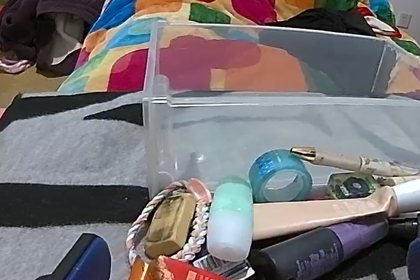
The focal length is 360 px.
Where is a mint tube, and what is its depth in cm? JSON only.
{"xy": [233, 220], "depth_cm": 18.7}
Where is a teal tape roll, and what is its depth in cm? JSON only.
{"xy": [280, 176], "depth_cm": 22.4}
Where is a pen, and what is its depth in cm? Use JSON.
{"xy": [353, 161], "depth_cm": 24.5}
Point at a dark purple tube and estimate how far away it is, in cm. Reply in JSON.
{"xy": [318, 254], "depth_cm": 17.8}
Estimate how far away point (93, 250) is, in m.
0.096
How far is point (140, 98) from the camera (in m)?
0.334
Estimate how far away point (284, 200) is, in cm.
23.1
